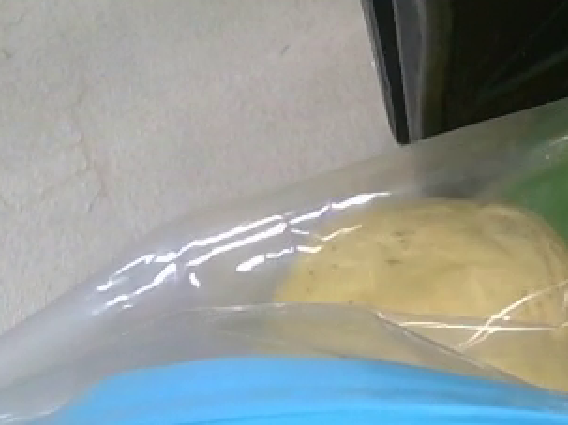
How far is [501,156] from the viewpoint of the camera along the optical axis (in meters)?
0.151

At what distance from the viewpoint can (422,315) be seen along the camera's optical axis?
130 mm

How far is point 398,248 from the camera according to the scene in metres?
0.140

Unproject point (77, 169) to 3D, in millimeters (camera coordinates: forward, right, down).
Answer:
(264, -59, -12)

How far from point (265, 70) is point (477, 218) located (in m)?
0.144

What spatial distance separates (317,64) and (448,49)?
151 mm

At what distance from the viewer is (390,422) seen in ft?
0.326

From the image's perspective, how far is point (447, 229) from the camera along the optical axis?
140 mm

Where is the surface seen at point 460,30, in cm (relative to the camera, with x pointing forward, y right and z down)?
(11.8, 2.6, -2.7)

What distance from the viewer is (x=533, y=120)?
0.480 feet

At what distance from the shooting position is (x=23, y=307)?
0.245 m

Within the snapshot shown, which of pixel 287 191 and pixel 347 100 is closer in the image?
pixel 287 191

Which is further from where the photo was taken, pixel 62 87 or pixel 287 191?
pixel 62 87

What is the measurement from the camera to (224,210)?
9.61 inches

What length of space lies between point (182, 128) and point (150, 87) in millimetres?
19

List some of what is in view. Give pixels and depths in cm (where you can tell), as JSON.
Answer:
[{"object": "yellow pear", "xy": [458, 268], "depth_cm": 13.4}, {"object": "strip", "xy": [242, 412]}]

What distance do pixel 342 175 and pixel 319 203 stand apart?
12mm
